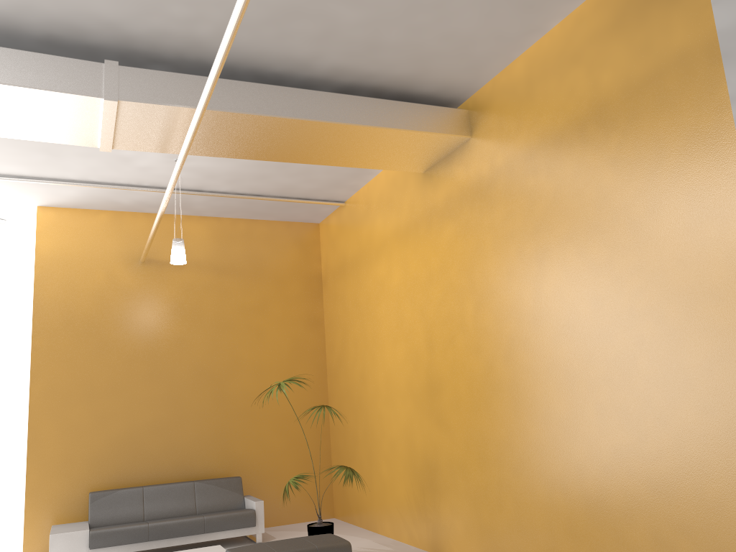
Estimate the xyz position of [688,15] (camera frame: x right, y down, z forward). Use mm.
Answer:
(2033, -1650, 4037)

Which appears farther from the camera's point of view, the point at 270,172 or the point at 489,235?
the point at 270,172

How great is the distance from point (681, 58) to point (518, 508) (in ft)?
12.2

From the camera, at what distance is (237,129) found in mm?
5622

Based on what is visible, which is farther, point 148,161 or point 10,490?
point 10,490

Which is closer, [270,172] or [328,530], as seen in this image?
[328,530]

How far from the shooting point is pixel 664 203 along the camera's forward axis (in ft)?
13.7

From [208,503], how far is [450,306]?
14.0 feet

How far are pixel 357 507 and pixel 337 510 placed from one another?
2.54 feet

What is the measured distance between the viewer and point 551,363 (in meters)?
5.14

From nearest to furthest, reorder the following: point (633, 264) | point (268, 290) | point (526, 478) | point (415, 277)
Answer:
point (633, 264)
point (526, 478)
point (415, 277)
point (268, 290)

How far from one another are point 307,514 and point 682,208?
7.06 meters

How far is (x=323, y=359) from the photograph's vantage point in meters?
9.80

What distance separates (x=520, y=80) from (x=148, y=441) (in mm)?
6525

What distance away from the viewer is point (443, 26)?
5.10 meters

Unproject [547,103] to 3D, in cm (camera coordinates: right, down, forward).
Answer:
(148, -143, 526)

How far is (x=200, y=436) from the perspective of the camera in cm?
883

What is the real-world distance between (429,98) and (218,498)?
18.7 ft

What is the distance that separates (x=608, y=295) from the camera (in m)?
4.60

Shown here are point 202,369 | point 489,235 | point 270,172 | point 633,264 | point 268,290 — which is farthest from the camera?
point 268,290

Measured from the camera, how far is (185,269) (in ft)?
30.3

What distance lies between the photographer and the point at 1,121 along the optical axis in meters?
5.16

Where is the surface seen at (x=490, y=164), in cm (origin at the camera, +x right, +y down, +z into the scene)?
(115, -105, 597)
